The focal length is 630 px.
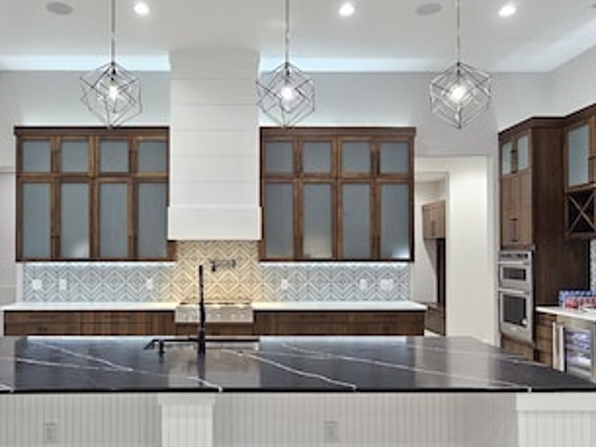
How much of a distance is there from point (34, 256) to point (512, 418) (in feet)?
15.5

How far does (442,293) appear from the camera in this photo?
9.19m

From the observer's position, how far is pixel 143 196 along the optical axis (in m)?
5.98

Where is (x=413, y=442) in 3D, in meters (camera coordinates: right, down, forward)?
(0.56, 1.08, 3.12)

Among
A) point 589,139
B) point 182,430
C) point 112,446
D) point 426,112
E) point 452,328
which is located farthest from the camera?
point 452,328

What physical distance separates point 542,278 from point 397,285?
1338mm

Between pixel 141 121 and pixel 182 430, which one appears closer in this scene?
pixel 182 430

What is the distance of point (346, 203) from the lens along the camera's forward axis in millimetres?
6160

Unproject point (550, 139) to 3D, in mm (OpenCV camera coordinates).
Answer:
(2296, -764, 6006)

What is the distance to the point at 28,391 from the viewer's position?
2242 millimetres

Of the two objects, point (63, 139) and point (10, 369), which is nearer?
point (10, 369)

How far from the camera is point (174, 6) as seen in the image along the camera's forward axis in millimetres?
4810

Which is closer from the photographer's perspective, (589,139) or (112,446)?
(112,446)

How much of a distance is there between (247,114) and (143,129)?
104 centimetres

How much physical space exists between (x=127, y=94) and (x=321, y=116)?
3.73 meters

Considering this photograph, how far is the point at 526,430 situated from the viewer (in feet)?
8.24

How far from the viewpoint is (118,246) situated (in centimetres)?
593

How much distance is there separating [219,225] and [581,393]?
377 cm

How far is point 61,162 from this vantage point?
5914 mm

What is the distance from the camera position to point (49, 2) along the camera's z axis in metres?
4.70

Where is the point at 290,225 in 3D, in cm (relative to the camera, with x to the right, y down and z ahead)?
(-9, 2, 610)

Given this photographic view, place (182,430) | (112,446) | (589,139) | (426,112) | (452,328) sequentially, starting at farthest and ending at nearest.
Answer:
(452,328) > (426,112) > (589,139) > (112,446) > (182,430)

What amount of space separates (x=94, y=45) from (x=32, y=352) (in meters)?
3.55
